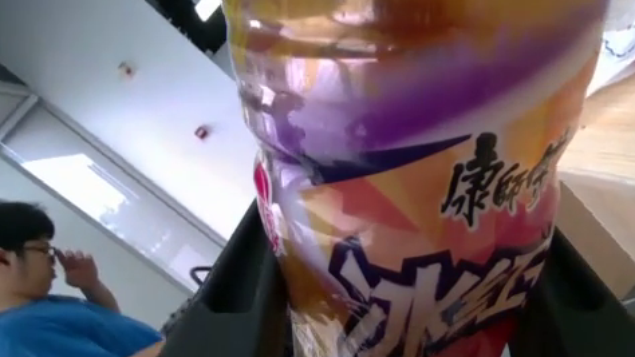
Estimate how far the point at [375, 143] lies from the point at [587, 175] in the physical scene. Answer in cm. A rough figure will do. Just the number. 37
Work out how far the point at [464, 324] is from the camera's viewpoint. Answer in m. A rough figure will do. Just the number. 0.08
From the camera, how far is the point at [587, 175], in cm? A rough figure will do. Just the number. 36
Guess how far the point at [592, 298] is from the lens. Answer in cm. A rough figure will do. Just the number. 8
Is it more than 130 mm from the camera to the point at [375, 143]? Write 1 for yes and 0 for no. 0
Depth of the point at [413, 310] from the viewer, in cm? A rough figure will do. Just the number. 7
